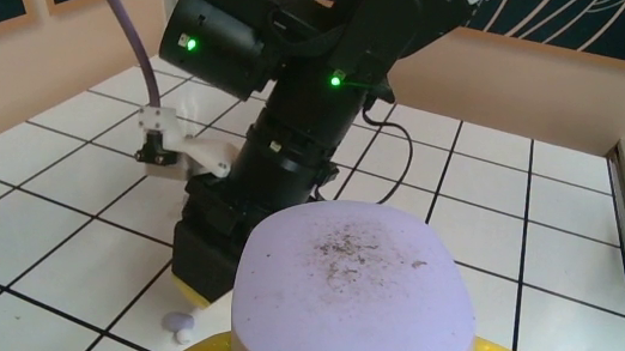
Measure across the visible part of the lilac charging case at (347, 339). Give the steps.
Actual span ≈ 3.5 cm
Edge pixels: (232, 339), (473, 339)
Span in the image = 473 - 232 = 241 px
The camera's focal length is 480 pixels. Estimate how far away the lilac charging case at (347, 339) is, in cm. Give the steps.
Distance from the camera = focal length * actual span / span in the image = 480 * 3.5 / 241 = 7.0 cm
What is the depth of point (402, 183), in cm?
54.9
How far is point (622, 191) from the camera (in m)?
0.58
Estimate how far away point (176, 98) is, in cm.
66.1
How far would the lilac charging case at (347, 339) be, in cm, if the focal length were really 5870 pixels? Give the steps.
Distance from the camera = focal length * actual span / span in the image = 5870 * 3.5 / 241 = 85.2 cm
